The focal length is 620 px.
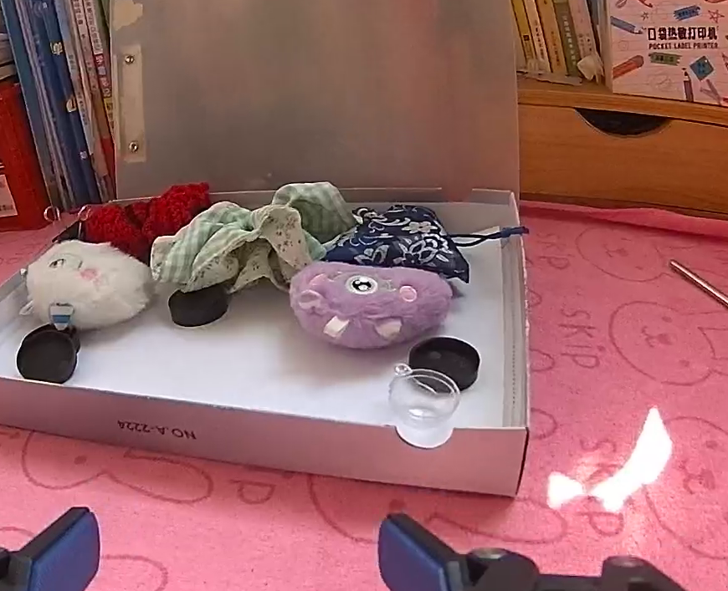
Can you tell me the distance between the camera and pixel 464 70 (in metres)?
0.418

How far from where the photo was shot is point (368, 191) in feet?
1.378

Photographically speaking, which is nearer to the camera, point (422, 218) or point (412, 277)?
point (412, 277)

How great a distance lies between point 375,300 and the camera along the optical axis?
11.45 inches

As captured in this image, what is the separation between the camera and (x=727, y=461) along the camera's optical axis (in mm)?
237

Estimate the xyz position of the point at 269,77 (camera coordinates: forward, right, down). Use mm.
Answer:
(452, -66, -167)

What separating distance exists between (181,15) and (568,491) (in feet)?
1.425

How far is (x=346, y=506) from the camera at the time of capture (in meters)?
0.229

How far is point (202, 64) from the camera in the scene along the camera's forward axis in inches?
18.00

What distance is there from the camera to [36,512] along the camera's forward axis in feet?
0.737

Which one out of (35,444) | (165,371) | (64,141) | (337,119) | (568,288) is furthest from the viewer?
(64,141)

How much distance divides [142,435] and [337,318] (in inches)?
4.03

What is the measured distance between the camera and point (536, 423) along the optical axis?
267mm

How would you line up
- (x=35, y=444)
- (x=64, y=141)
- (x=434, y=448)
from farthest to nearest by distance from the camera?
(x=64, y=141) > (x=35, y=444) > (x=434, y=448)

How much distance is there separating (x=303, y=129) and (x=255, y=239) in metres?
0.141

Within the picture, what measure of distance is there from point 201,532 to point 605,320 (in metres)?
0.243

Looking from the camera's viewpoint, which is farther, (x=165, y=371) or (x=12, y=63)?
(x=12, y=63)

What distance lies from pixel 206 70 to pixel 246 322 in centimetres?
23.0

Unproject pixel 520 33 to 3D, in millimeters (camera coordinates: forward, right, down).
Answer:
(479, 137, -218)

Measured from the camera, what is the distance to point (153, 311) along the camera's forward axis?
36.3 centimetres

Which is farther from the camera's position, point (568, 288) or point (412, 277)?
point (568, 288)

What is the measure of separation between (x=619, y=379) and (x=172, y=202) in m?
0.297

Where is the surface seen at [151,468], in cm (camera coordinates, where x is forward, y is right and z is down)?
(24.7, -9.0, 7.4)
